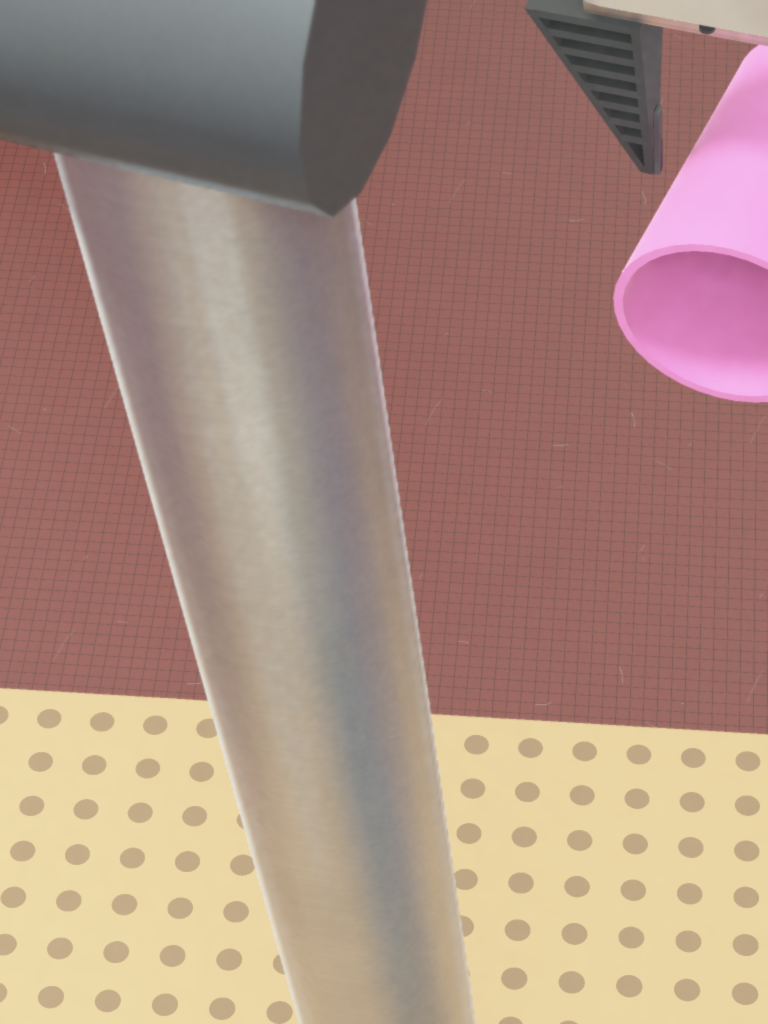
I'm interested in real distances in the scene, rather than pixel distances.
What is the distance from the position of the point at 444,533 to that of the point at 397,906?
180.3 centimetres

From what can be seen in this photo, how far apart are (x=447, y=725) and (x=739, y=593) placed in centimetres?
110.5

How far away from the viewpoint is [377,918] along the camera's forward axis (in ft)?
1.99

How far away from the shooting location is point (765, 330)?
3.232 ft

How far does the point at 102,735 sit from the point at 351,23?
929mm

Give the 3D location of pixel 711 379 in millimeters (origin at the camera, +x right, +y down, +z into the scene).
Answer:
(105, -43, 978)

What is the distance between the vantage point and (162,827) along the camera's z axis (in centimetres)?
125.4

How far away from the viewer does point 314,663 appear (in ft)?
1.68

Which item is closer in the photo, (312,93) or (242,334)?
(312,93)

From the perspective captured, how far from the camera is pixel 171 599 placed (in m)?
2.37

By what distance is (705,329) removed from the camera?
3.235 feet

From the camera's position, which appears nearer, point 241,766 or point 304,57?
point 304,57

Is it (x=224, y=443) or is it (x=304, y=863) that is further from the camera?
(x=304, y=863)

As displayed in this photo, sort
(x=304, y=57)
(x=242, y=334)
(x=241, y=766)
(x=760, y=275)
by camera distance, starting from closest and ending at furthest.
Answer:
(x=304, y=57), (x=242, y=334), (x=241, y=766), (x=760, y=275)

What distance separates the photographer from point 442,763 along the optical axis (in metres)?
1.27

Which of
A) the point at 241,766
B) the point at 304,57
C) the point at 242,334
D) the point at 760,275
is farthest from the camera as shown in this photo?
the point at 760,275

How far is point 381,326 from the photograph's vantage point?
2.56 meters

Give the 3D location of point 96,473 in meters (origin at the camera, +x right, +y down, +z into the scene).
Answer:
(-0.232, -0.031, 2.455)

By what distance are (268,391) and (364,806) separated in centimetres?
14.2

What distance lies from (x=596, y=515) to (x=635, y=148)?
4.752 feet

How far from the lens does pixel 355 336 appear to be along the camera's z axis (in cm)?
44.9

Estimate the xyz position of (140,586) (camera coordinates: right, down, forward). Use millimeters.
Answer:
(-190, 58, 2377)

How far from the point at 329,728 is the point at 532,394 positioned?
77.95 inches
